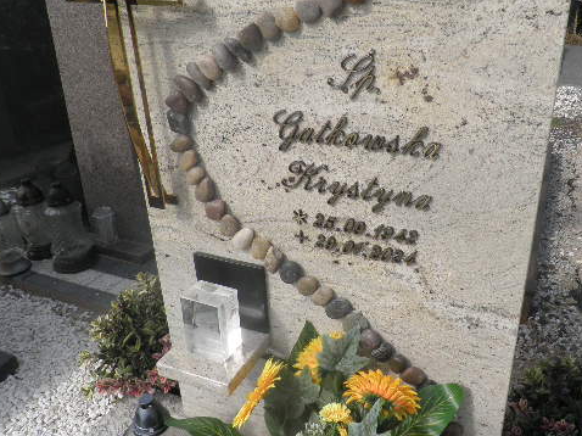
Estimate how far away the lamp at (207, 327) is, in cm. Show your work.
Endpoints: (212, 283), (212, 362)
Physical size ≈ 14.5 cm
Apparent size = 362 - 283 = 79 px
Focal length ≈ 540 px
Depth = focal length * physical size / apparent size = 540 * 14.5 / 79 = 99.1 cm
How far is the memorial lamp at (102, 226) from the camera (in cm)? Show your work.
Endpoints: (100, 206), (108, 246)
Physical size ≈ 14.8 cm
Apparent size = sqrt((108 - 100)^2 + (246 - 206)^2) = 41 px
Depth = focal length * physical size / apparent size = 540 * 14.8 / 41 = 194.9 cm
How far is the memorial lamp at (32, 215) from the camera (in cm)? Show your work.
Endpoints: (25, 180), (37, 260)
Physical size ≈ 26.8 cm
Apparent size = sqrt((37 - 25)^2 + (260 - 180)^2) = 81 px
Depth = focal length * physical size / apparent size = 540 * 26.8 / 81 = 178.7 cm
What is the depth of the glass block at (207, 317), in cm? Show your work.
Endpoints: (212, 283), (212, 362)
Physical size ≈ 14.5 cm
Apparent size = 362 - 283 = 79 px
Depth = focal length * physical size / apparent size = 540 * 14.5 / 79 = 99.1 cm
